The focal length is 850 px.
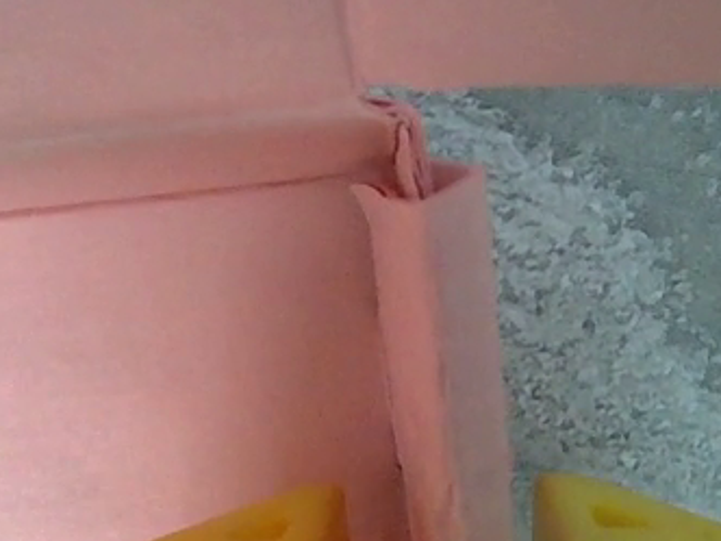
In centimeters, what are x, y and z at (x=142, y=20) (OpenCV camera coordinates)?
(-2.6, -2.9, 10.0)

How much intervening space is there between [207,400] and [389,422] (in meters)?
0.022

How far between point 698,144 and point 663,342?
25 mm

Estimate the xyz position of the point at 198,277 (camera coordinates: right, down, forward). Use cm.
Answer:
(-1.9, 0.1, 10.5)

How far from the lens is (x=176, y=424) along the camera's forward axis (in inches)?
4.26

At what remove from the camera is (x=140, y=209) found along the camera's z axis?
104mm

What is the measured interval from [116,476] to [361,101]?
2.18 inches

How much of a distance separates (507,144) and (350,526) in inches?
2.00

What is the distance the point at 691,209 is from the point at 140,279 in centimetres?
6.8

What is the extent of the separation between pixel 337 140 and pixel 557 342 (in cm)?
3.6

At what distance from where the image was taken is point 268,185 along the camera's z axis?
0.102m

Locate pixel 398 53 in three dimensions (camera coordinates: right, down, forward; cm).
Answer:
(0.5, -2.6, 9.9)

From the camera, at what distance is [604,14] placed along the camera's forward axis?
0.322 feet

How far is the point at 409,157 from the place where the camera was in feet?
0.325

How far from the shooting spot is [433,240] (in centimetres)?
9.2

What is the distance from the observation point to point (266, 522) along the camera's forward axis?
0.085 meters

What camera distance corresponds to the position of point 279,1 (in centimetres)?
9.9

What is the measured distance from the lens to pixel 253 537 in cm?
8.2
